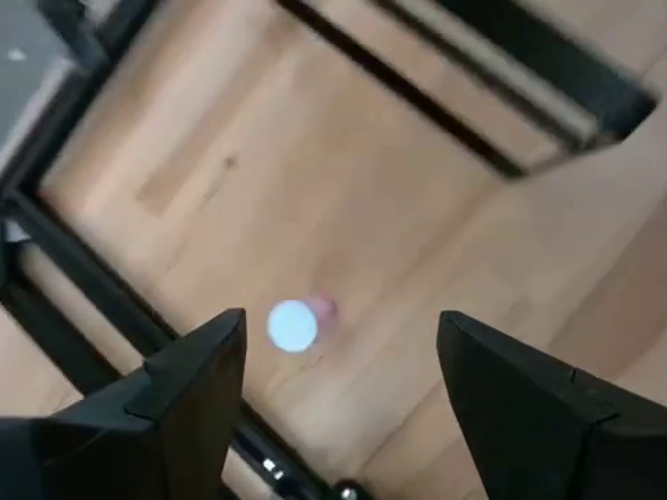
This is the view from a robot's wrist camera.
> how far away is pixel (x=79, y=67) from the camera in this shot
Close to 310 millimetres.
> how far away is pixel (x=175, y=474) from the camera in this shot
Close to 62 millimetres.
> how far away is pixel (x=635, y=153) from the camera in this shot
Close to 262 millimetres.
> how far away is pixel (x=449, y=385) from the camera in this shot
Close to 100 millimetres.
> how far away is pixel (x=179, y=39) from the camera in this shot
Close to 316 millimetres.
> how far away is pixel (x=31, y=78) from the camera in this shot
Close to 1318 millimetres.
